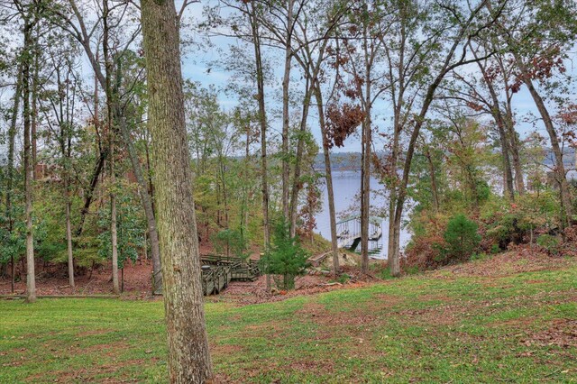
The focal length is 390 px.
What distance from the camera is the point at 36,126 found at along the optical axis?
13016 mm

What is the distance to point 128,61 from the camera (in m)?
14.8

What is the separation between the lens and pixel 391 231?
14562mm

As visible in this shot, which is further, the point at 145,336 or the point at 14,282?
the point at 14,282

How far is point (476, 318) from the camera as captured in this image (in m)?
5.77

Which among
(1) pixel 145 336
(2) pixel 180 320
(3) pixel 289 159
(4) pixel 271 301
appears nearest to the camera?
(2) pixel 180 320

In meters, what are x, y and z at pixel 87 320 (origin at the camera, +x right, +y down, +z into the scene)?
(-4.82, 3.09, 9.38)

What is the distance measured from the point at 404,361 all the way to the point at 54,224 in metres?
17.7

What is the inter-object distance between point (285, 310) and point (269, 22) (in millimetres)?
10581

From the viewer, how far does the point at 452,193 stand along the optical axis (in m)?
26.8

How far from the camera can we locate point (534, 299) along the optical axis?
6.38 metres

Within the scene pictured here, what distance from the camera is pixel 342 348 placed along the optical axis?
5.18 m

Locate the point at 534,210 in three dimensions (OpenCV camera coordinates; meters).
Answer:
(8.48, 0.64, 13.47)

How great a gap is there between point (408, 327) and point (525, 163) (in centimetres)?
2941

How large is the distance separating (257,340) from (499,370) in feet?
11.4

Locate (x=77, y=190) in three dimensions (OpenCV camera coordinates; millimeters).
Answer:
(-9444, -60, 17438)

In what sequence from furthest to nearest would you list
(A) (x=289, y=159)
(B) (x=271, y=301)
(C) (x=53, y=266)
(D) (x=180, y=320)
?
1. (C) (x=53, y=266)
2. (A) (x=289, y=159)
3. (B) (x=271, y=301)
4. (D) (x=180, y=320)

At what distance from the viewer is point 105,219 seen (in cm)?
1678

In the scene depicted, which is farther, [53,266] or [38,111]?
[53,266]

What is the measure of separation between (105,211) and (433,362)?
15.6 meters

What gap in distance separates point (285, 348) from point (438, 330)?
2.16m

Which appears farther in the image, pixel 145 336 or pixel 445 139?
pixel 445 139

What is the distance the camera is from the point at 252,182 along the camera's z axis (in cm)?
2745
